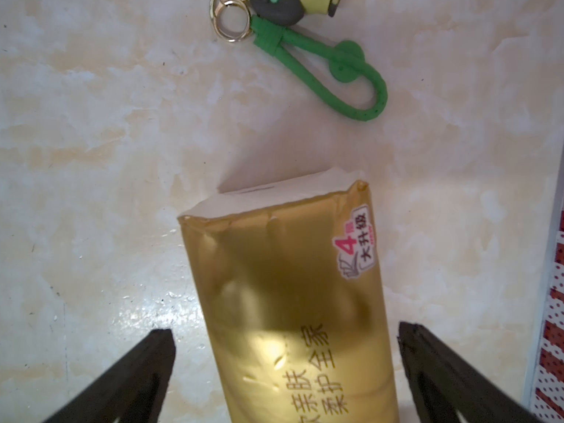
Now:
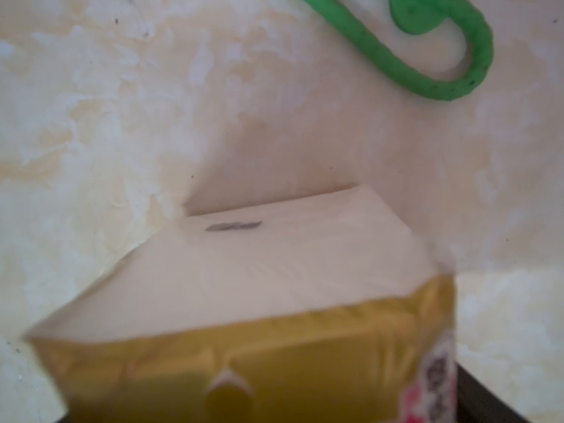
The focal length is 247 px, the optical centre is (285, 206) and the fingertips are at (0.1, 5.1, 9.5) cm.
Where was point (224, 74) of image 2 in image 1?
[229, 99]
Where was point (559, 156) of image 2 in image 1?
[434, 157]
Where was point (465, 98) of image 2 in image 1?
[374, 120]
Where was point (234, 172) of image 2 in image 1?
[233, 161]
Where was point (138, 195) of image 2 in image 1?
[166, 174]
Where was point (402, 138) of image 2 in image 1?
[340, 143]
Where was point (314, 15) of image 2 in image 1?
[285, 68]
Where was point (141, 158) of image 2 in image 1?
[170, 149]
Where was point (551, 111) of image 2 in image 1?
[426, 130]
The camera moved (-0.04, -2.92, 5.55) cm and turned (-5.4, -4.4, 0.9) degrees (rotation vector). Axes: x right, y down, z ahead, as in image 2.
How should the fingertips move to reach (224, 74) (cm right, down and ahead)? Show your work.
Same point in image 1: (229, 99)
Lens distortion: small
With the camera's turn undone = (229, 99) rotated by (5.4, 4.4, -0.9) degrees = (245, 73)
Parallax in x = 245 - 224 = 21 px
Pixels from centre = 245 - 285 = -40 px
Depth = (focal length * move right - pixels from centre * move ahead) / parallax = (247 * (-0.04) - (-40) * 5.55) / 21 = (-9.88 - (-222)) / 21 = 212.12 / 21 = 10.1 cm
Right of the camera: about -2.5 cm
Down from the camera: about -5.0 cm
Offset = (right, down, depth) - fingertips = (-2.5, -5.0, 10.1) - (0.1, 5.1, 9.5) = (-2.6, -10.1, 0.6) cm
Between the fingers? no
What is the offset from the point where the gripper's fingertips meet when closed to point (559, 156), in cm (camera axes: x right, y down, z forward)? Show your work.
Same point in image 1: (434, 157)
Lens distortion: small
With the camera's turn undone = (434, 157) rotated by (5.4, 4.4, -0.9) degrees = (464, 126)
Parallax in x = 464 - 559 = -95 px
Pixels from centre = 464 - 285 = 179 px
Depth = (focal length * move right - pixels from centre * move ahead) / parallax = (247 * (-0.04) - 179 * 5.55) / (-95) = (-9.88 - 993.45) / (-95) = -1003.33 / (-95) = 10.6 cm
Right of the camera = (x - centre x) * depth / focal length = (559 - 285) * 10.6 / 247 = 11.8 cm
Down from the camera = (y - centre y) * depth / focal length = (156 - 206) * 10.6 / 247 = -2.1 cm
Offset = (right, down, depth) - fingertips = (11.8, -2.1, 10.6) - (0.1, 5.1, 9.5) = (11.7, -7.2, 1.1) cm
Between the fingers? no
